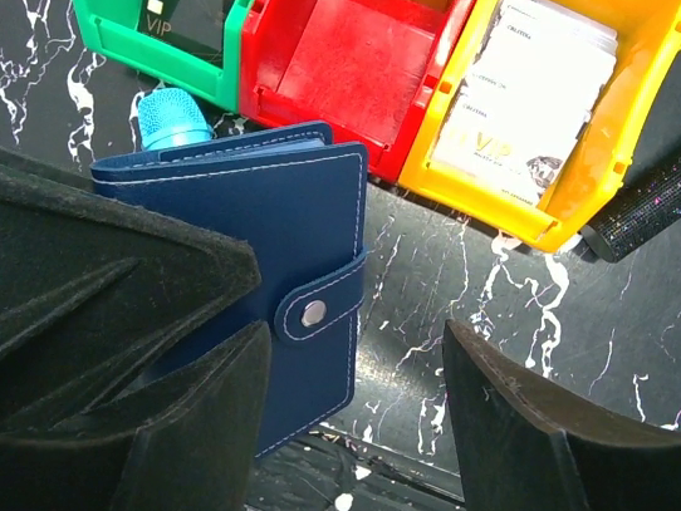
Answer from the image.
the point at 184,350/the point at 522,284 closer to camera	point at 184,350
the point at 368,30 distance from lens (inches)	15
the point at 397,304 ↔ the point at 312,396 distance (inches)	8
